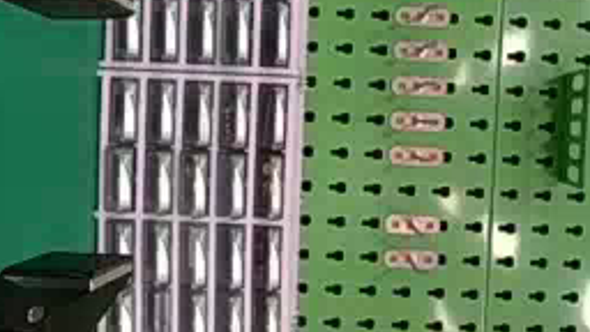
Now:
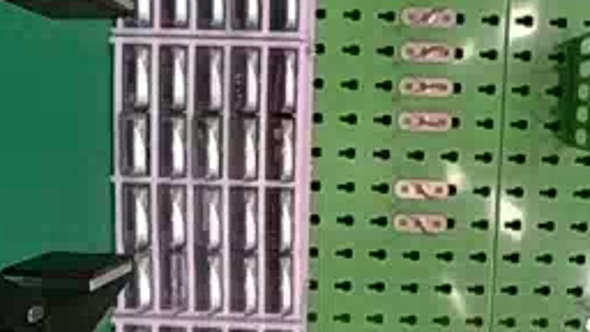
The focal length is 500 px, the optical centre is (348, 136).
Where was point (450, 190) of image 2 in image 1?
[441, 225]
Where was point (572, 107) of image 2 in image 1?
[564, 143]
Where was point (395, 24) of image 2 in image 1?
[387, 58]
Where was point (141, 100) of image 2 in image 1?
[128, 134]
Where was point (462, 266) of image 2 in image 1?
[453, 303]
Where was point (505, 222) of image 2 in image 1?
[498, 259]
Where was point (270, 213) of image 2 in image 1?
[258, 251]
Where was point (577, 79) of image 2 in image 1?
[569, 115]
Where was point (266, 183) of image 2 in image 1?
[253, 220]
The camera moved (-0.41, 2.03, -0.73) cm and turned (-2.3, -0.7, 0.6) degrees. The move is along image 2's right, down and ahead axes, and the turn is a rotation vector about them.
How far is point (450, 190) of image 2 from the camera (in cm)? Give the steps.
In image 1: (441, 225)
Lens distortion: small
Without the rotation = (441, 225) rotated by (2.3, 0.7, -0.6) degrees = (448, 204)
Disparity in y = 204 - 190 = 14 px
Pixels from centre = 204 - 136 = 68 px
Depth = (focal length × move down - pixels from centre × move ahead) / disparity = (500 × 2.03 - 68 × (-0.73)) / 14 = (1015 - (-49.64)) / 14 = 1064.64 / 14 = 76.0 cm
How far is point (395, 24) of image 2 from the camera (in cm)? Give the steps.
In image 1: (387, 58)
Lens distortion: small
Without the rotation = (387, 58) rotated by (2.3, 0.7, -0.6) degrees = (393, 37)
Disparity in y = 37 - 24 = 13 px
Pixels from centre = 37 - 136 = -99 px
Depth = (focal length × move down - pixels from centre × move ahead) / disparity = (500 × 2.03 - (-99) × (-0.73)) / 13 = (1015 - 72.27) / 13 = 942.73 / 13 = 72.5 cm
